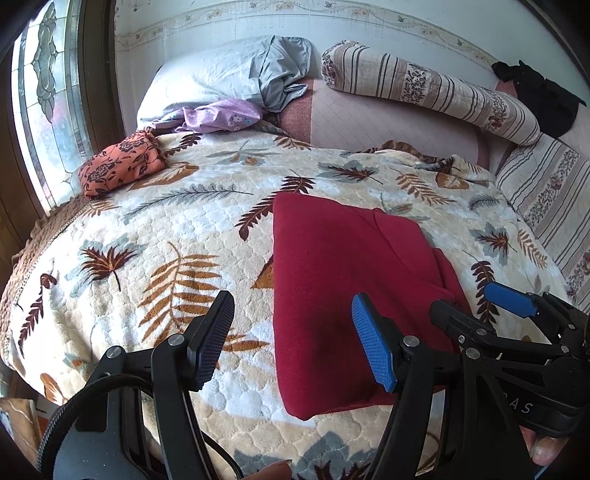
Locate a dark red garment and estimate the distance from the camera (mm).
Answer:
(343,295), 176 mm

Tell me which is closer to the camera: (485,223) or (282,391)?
(282,391)

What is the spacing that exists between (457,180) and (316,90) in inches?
20.48

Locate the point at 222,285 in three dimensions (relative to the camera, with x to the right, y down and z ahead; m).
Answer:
(-0.080, 0.050, 0.251)

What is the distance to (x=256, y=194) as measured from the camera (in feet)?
1.326

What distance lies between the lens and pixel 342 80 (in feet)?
1.687

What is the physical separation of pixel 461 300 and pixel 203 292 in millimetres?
290

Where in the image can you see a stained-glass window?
(48, 92)

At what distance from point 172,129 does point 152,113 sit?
0.133 m

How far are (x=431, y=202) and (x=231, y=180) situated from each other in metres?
0.428

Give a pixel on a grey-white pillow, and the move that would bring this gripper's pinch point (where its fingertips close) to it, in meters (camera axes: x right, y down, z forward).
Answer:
[229, 78], offset (-0.200, -0.558, 0.439)

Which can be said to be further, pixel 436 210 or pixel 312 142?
pixel 312 142

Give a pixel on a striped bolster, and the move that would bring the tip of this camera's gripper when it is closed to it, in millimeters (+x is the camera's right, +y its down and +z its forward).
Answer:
(435, 92), offset (388, -436, 292)

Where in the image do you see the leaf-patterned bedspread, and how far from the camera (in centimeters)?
[177,236], 30.5 centimeters

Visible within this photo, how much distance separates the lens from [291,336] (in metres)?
0.152

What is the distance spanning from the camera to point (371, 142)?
2.016 feet

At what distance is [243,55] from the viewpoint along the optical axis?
578 millimetres

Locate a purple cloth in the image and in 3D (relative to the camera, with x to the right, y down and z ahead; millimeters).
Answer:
(221, 116), at (-189, -337, 528)

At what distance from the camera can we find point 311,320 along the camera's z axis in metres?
0.157

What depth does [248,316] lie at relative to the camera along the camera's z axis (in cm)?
22.4

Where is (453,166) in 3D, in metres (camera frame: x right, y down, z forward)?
(0.501, -0.233, 0.545)

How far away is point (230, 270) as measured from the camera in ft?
0.884

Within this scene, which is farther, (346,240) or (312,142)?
(312,142)
